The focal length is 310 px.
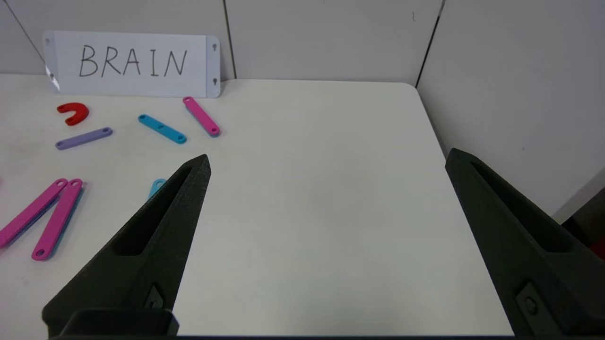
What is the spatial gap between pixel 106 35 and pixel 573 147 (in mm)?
767

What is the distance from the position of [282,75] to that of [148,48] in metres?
0.267

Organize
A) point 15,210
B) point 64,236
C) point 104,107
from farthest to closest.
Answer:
point 104,107 > point 15,210 > point 64,236

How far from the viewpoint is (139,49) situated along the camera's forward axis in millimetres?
597

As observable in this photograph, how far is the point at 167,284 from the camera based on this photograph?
0.088 m

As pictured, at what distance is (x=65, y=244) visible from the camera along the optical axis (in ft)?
1.310

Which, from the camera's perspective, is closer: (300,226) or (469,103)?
(300,226)

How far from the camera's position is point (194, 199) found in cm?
11.0

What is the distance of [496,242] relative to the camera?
0.093m

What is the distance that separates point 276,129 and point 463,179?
0.465m

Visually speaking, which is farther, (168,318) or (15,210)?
(15,210)

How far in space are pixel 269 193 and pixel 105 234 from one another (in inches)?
8.93

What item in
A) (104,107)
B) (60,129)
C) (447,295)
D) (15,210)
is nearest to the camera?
(447,295)

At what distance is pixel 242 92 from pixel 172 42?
160 millimetres

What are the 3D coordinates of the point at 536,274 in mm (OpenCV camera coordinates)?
(58, 25, 76)

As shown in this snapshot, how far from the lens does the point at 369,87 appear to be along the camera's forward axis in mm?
652

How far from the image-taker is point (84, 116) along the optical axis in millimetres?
567

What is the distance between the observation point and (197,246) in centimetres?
40.1

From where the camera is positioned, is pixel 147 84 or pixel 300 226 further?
pixel 147 84

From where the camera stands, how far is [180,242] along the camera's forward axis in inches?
3.83

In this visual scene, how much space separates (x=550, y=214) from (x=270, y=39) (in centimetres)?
53.7

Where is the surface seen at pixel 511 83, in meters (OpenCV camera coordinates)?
(0.284, -0.124, 0.419)

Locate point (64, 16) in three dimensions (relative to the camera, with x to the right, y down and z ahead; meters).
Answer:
(-0.453, -0.297, 0.574)
